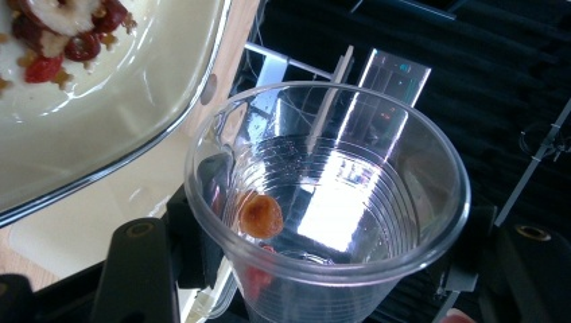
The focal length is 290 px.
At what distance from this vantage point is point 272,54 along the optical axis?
179.8 centimetres

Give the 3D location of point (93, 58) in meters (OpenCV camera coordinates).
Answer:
(-0.064, -0.034, 0.096)

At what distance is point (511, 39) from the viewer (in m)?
1.91

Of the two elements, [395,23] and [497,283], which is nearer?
[497,283]

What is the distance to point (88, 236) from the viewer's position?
0.23 m

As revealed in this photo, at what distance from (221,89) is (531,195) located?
2645mm

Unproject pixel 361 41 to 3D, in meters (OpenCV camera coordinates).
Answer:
(0.524, -0.823, 1.998)

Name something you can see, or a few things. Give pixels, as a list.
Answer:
- clear plastic cup (326, 202)

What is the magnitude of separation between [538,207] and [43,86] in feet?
9.68

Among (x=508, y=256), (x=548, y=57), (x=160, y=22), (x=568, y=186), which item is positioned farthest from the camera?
(x=568, y=186)

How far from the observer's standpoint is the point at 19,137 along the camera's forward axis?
0.277 feet

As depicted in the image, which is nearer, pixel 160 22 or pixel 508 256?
pixel 508 256

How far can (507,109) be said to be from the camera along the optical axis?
6.698 ft

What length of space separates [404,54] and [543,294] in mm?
2233

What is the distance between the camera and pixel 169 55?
124mm

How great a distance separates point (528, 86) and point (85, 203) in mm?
2579

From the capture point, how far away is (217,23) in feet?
0.41

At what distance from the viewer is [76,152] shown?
0.09 meters
